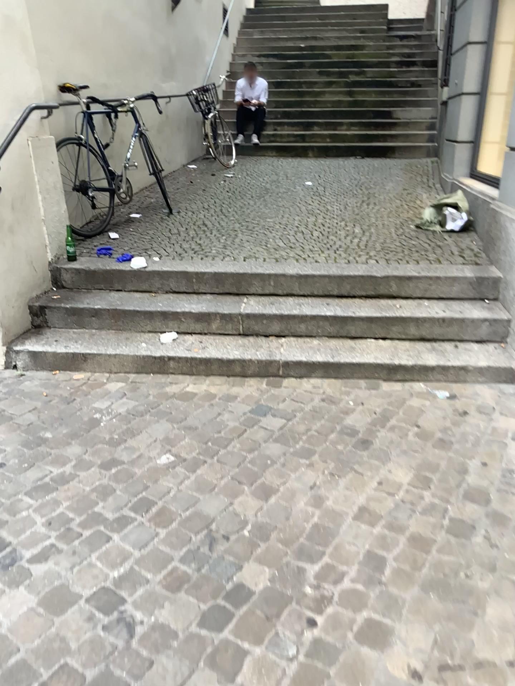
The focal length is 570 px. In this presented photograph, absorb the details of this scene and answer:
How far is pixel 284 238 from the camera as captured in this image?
4.18m

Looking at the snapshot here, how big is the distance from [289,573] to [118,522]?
61cm

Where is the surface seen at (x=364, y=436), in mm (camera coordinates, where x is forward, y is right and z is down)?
(2430, 465, 435)

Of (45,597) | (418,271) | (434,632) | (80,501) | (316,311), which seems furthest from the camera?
(418,271)

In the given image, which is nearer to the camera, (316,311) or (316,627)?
(316,627)

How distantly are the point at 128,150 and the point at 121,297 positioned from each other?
6.21 feet

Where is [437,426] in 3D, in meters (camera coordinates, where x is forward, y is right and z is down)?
(2.50, 0.80, 0.40)

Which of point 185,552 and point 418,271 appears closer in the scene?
point 185,552

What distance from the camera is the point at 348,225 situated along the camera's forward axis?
453cm

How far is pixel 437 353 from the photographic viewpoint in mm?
2947

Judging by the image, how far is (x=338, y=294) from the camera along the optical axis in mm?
3346

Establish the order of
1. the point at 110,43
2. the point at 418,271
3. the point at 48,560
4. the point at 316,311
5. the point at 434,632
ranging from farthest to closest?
1. the point at 110,43
2. the point at 418,271
3. the point at 316,311
4. the point at 48,560
5. the point at 434,632

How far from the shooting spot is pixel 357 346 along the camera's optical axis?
9.89 ft

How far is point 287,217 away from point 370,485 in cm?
302

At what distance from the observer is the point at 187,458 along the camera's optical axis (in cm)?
228

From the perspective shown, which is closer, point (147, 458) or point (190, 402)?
point (147, 458)

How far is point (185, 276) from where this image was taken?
3.40m

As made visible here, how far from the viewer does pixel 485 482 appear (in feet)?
7.00

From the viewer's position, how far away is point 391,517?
6.36ft

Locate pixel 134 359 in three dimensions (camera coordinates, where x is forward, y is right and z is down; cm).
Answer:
(306, -66, 13)

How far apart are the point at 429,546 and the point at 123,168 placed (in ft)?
12.6

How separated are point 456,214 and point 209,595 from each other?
139 inches

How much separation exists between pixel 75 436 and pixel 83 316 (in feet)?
3.45
